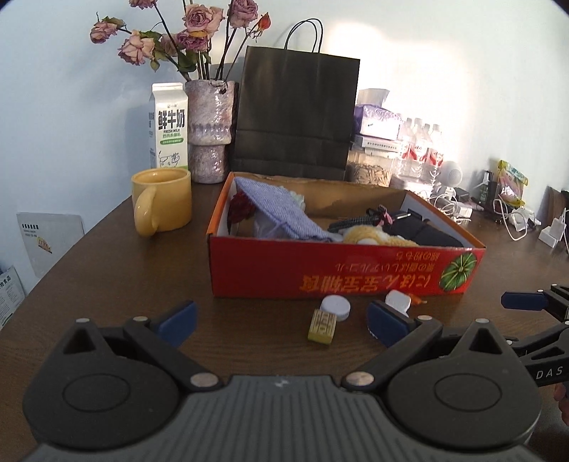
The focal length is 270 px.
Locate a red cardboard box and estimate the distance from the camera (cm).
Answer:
(341,269), 25.2 cm

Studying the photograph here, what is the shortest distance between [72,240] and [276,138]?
0.823 meters

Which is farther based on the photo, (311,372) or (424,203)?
(424,203)

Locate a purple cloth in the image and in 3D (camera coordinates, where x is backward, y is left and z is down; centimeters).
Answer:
(280, 210), at (-29.8, 0.2, -3.0)

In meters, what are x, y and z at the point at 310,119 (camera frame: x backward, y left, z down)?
(-0.544, -0.061, -0.261)

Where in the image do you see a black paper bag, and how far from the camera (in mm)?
(294, 110), 536 mm

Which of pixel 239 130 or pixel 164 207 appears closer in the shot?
pixel 164 207

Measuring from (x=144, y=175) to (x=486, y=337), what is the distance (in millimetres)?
455

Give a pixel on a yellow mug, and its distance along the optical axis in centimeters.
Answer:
(162, 200), 34.6 centimeters

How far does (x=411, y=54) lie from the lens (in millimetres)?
551

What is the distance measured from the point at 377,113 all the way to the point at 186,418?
0.609 meters

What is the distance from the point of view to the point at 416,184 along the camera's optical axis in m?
0.594

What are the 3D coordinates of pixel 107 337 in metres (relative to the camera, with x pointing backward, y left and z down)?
(-0.075, 0.063, 0.036)

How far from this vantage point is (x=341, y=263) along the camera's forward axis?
0.813 ft

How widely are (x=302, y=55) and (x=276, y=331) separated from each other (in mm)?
552

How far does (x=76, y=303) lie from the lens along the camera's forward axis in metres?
0.214

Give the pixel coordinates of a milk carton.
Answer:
[168,126]

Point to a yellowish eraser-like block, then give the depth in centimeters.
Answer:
[323,326], 22.4 centimeters

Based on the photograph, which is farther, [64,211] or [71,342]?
[64,211]

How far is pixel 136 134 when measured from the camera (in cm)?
63.0

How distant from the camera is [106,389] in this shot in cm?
4.6

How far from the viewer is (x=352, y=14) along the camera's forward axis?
50.1 cm

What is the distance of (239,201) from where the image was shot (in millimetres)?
348
